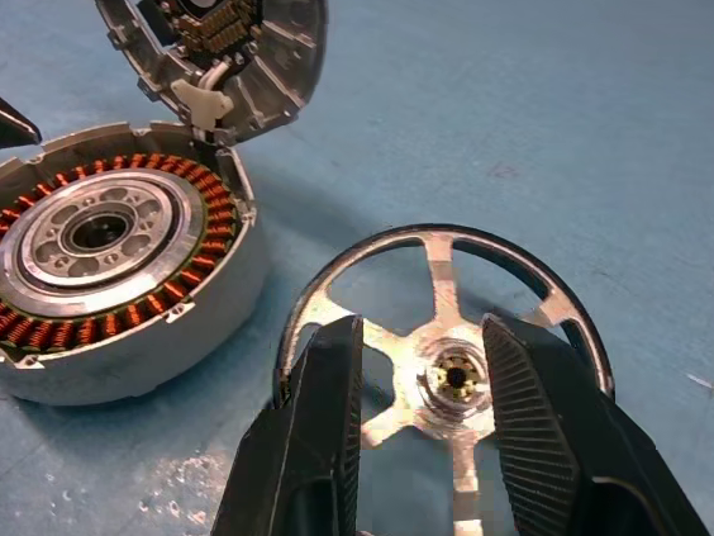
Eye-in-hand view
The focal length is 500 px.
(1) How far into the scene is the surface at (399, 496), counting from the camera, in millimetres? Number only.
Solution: 111
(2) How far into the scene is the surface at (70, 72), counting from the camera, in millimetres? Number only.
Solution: 275
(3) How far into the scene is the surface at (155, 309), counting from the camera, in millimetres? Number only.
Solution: 139
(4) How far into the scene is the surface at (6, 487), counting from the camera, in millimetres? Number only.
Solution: 141
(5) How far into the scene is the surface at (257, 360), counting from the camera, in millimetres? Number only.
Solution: 163
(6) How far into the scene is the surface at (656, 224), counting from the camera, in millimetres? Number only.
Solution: 196
